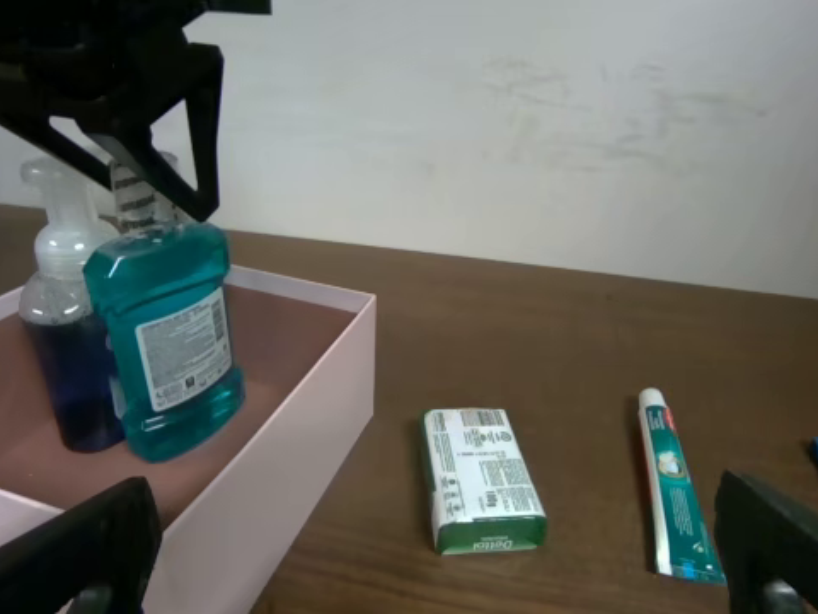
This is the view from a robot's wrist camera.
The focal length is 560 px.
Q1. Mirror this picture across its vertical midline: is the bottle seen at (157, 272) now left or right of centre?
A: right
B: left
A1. A: right

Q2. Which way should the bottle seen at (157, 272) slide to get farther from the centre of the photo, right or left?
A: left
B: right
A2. A: left

